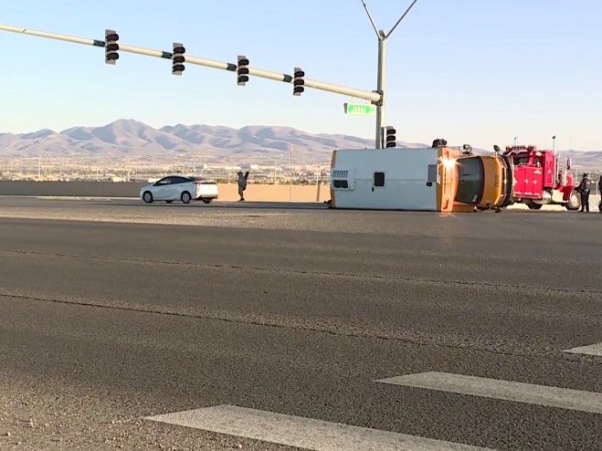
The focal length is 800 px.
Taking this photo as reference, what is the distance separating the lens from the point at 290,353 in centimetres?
642

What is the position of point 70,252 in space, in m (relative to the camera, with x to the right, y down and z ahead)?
(-4.10, 0.48, 14.33)

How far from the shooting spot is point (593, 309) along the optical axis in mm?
8399

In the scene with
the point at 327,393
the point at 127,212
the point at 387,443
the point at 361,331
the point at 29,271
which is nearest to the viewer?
the point at 387,443

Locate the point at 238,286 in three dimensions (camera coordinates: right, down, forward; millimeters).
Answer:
(-793, 775, 10269)

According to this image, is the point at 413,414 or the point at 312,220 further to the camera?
the point at 312,220

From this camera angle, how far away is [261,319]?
7.91m

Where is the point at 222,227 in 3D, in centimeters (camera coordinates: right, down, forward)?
(-196, 6, 2004)

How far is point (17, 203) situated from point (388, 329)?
31.3 meters

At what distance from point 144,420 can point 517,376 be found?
8.56 feet

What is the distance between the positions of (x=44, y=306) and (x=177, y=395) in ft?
13.7

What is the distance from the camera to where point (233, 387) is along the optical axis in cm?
544

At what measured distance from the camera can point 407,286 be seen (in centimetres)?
1017

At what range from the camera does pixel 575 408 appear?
15.9 feet

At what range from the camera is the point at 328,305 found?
345 inches

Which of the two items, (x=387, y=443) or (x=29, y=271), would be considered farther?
(x=29, y=271)

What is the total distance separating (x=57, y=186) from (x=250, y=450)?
1994 inches

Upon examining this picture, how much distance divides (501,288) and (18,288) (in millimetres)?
6021

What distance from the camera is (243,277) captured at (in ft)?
36.2

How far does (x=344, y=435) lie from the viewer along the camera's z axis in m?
4.40

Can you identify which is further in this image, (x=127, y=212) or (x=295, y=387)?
(x=127, y=212)

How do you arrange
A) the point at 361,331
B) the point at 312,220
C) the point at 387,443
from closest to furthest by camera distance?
the point at 387,443 < the point at 361,331 < the point at 312,220

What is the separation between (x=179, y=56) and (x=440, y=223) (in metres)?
12.0
